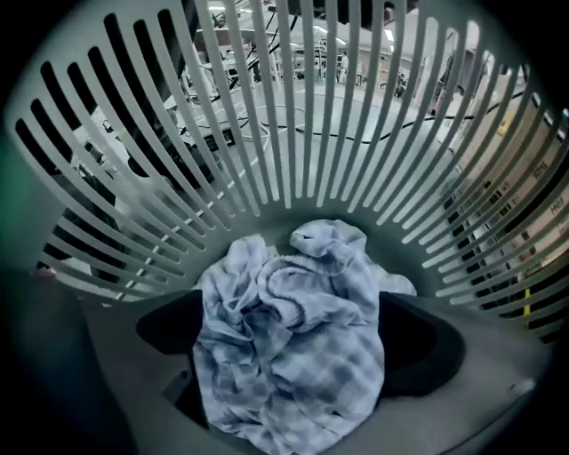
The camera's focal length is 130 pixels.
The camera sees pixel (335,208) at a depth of 16.3cm.
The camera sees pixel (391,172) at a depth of 9.9cm.
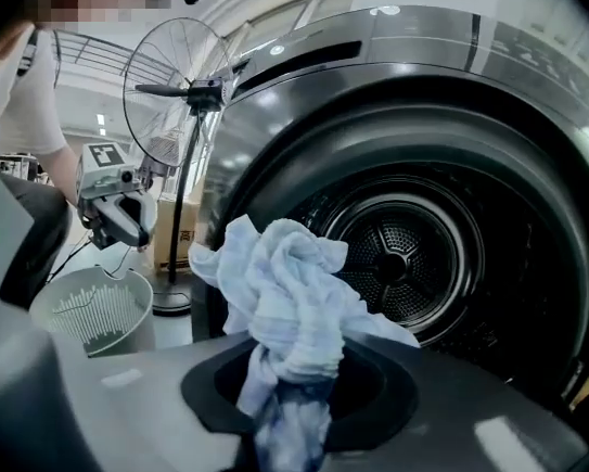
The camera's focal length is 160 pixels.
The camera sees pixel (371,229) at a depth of 54.2cm.
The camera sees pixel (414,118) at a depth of 8.7cm.
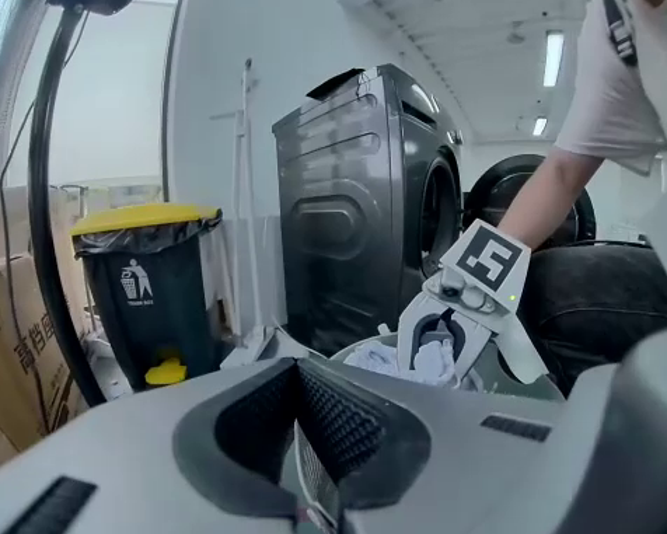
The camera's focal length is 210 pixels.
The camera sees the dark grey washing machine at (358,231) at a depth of 53.0cm.
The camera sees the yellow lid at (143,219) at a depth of 34.9cm.
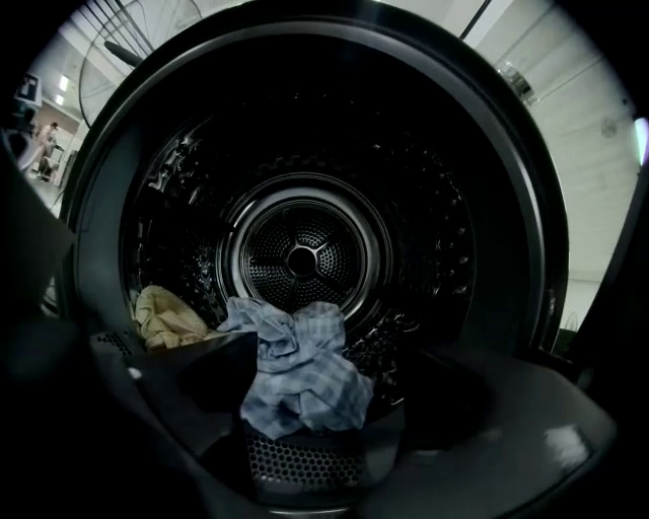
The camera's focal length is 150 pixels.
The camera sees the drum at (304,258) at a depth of 51.9cm.
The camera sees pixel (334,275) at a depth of 52.4cm.
